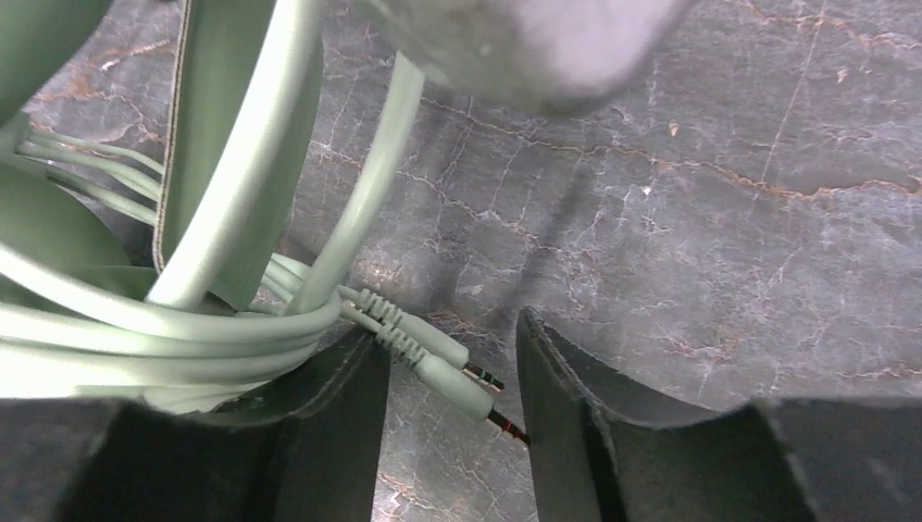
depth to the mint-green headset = 0.080 m.
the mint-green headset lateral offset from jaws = Left: 0.057 m.
